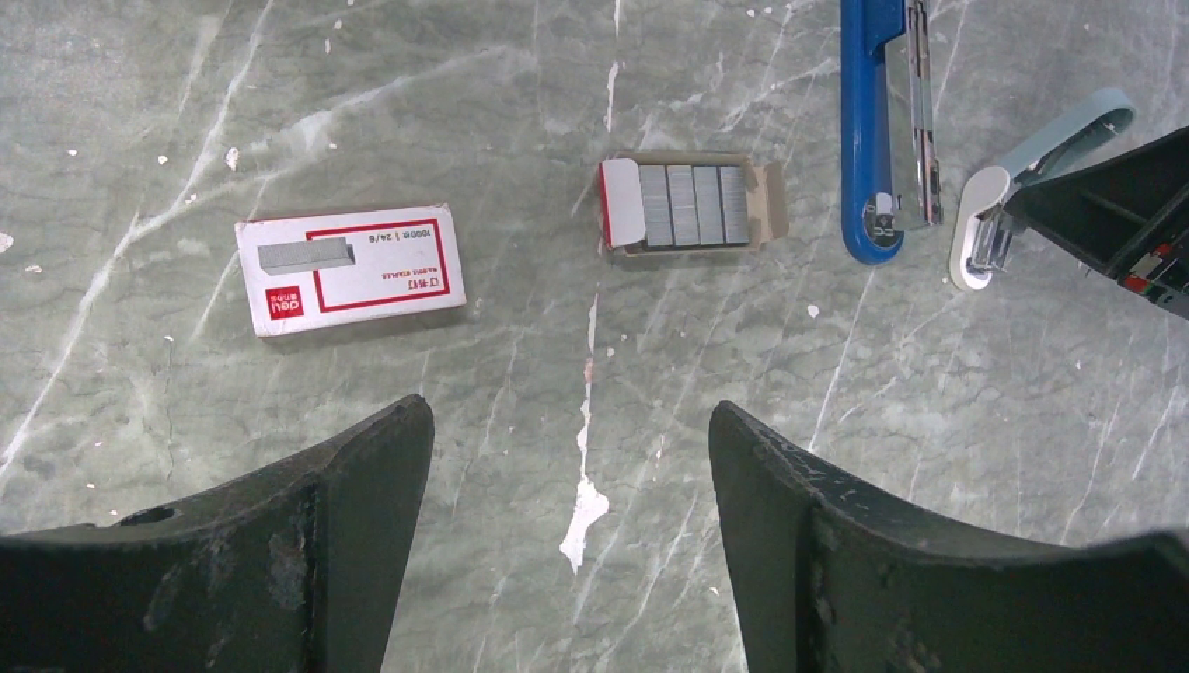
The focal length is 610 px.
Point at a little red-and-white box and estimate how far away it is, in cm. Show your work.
Pixel: (348, 267)
Endpoints: (246, 280), (457, 246)
Size in pixels = sqrt((457 - 246)^2 + (280 - 246)^2) = 214 px
Real size: about 6.7 cm
Distance = focal length * real size / size in pixels = 610 * 6.7 / 214 = 19.1 cm
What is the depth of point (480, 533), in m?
0.234
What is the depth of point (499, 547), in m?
0.237
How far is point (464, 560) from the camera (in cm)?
23.1
